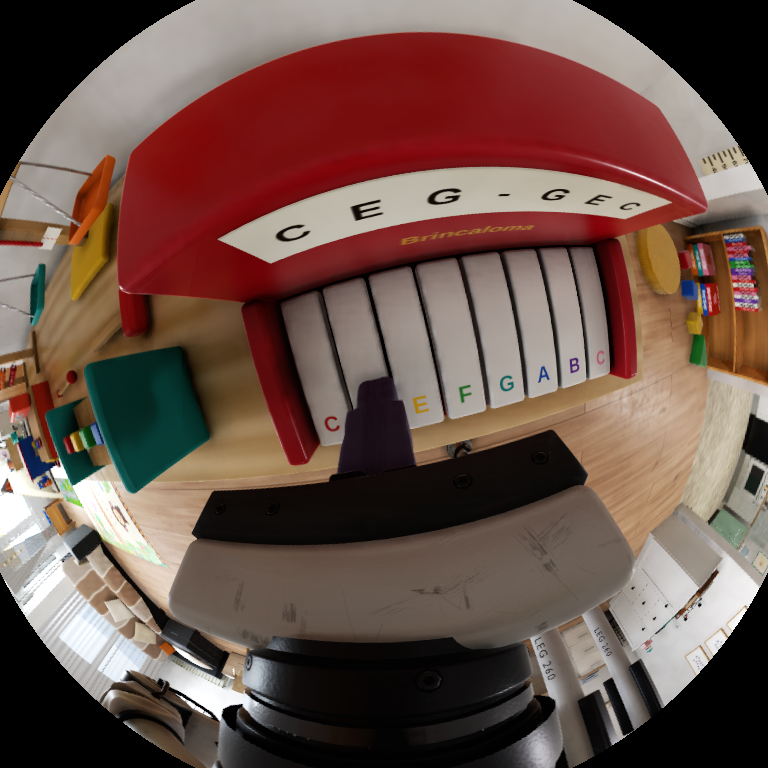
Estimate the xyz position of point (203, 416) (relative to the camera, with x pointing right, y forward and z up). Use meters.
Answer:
(-0.200, 0.236, -0.036)

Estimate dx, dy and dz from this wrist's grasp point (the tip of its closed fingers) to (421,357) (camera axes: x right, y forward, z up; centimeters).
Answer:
(2.8, 1.5, 2.3)

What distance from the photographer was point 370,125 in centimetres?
4.3

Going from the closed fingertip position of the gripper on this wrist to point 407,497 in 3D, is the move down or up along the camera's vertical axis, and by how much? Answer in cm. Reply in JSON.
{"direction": "down", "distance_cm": 2.1}

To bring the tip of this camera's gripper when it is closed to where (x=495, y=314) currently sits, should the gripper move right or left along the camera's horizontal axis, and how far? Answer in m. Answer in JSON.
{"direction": "right", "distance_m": 0.078}

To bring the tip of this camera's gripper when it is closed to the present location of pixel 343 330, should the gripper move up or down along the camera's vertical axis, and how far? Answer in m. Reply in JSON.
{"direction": "up", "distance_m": 0.041}

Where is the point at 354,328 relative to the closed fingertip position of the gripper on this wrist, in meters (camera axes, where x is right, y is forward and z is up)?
(-0.016, 0.012, 0.042)

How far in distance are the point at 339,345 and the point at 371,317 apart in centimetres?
2.8

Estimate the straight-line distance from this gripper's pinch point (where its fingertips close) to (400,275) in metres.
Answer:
0.077

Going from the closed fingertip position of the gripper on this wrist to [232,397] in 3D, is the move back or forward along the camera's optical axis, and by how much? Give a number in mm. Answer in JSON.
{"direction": "forward", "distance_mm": 77}

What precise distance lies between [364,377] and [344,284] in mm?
63

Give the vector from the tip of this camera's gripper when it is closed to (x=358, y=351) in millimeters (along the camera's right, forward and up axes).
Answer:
(-14, 15, 27)

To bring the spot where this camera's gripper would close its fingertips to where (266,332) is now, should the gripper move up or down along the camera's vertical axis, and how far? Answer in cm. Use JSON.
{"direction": "up", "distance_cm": 3.9}

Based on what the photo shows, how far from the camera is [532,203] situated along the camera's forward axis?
0.079 meters

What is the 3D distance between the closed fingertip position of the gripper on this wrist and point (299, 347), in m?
0.065

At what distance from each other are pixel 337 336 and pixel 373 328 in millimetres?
24

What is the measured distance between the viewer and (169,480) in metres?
0.263

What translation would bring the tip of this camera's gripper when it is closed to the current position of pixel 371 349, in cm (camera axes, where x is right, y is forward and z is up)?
(-0.5, 1.5, 2.8)

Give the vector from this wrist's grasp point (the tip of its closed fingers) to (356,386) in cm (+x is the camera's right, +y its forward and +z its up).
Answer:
(-1.6, 2.1, 0.4)

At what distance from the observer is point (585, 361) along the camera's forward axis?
0.168m
